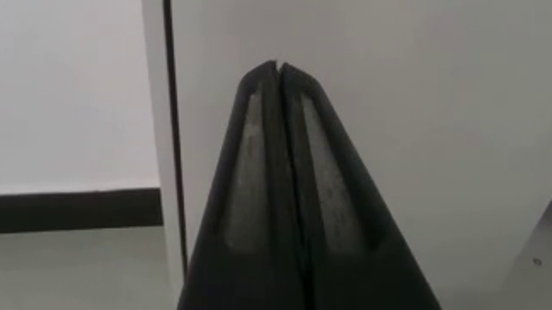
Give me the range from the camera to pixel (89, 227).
71.1 cm.
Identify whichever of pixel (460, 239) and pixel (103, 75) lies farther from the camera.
Pixel (103, 75).
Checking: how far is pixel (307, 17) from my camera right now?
22.9 cm.
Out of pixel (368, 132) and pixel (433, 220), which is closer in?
Pixel (368, 132).
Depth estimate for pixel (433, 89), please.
27.4 cm.
